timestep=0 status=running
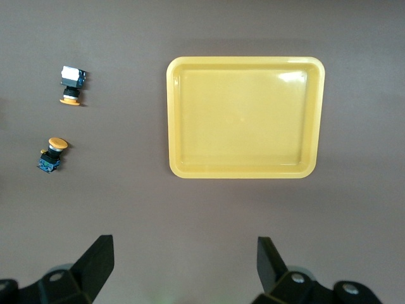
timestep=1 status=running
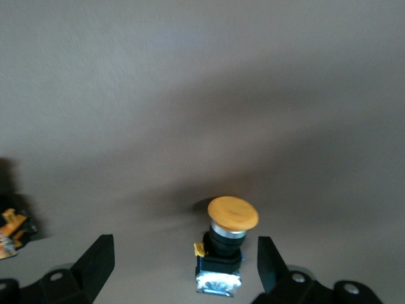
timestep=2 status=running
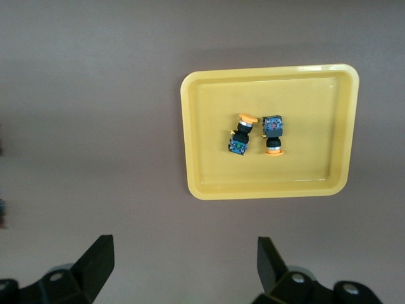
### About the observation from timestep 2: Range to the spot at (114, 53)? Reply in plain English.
475 millimeters or so.

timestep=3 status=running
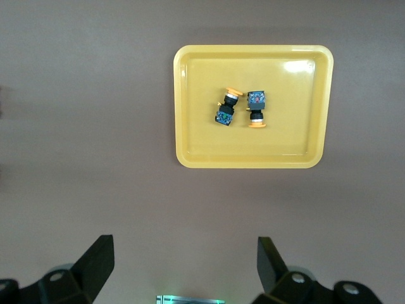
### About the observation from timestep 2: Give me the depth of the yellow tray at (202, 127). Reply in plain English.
About 511 millimeters.

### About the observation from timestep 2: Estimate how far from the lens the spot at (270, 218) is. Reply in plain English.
Roughly 563 millimeters from the viewpoint.

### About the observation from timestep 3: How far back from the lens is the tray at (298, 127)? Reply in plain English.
566 millimeters from the camera.

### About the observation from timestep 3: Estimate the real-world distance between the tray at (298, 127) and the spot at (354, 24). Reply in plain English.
That's roughly 239 millimeters.

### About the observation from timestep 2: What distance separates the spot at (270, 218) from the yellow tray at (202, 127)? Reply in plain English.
The distance is about 261 millimeters.

